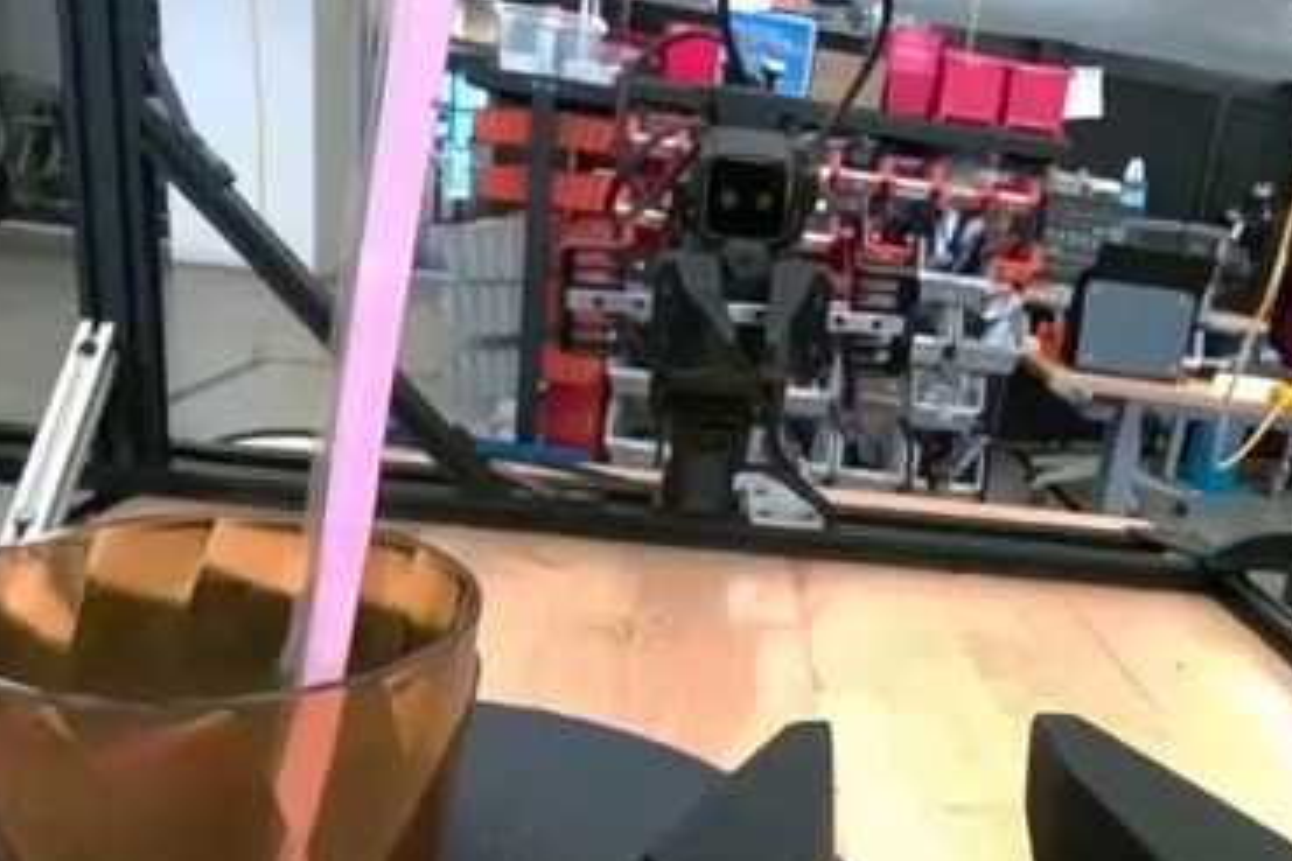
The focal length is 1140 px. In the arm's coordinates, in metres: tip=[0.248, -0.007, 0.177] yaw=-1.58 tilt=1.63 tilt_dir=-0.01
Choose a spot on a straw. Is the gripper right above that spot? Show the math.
Straw: at (411, 92)
Spot straight below the gripper: below the picture
Error right in the picture ~ -0.070 m
Error up in the picture ~ 0.058 m
Picture right, in the arm's axes = (cos(yaw), sin(yaw)) = (cos(-1.58), sin(-1.58)) = (-0.009, -1.000)
Picture up, in the arm's axes = (-sin(yaw), cos(yaw)) = (1.000, -0.009)
Move = error right * picture right + error up * picture up = -0.070 * (-0.009, -1.000) + 0.058 * (1.000, -0.009) = (0.059, 0.069) m
New position = tip + move = (0.248, -0.007) + (0.059, 0.069) = (0.307, 0.062) m
Distance to move = sqrt(0.059**2 + 0.069**2) = 0.091 m
Lined up (within 0.02 m)? 0.091 >= 0.02, so no
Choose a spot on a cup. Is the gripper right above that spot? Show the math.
Cup: at (99, 663)
Spot straight below the gripper: below the picture
Error right in the picture ~ -0.147 m
Error up in the picture ~ 0.108 m
Picture right, in the arm's axes = (cos(yaw), sin(yaw)) = (cos(-1.58), sin(-1.58)) = (-0.009, -1.000)
Picture up, in the arm's axes = (-sin(yaw), cos(yaw)) = (1.000, -0.009)
Move = error right * picture right + error up * picture up = -0.147 * (-0.009, -1.000) + 0.108 * (1.000, -0.009) = (0.109, 0.146) m
New position = tip + move = (0.248, -0.007) + (0.109, 0.146) = (0.357, 0.139) m
Distance to move = sqrt(0.109**2 + 0.146**2) = 0.182 m
Lined up (within 0.02 m)? 0.182 >= 0.02, so no
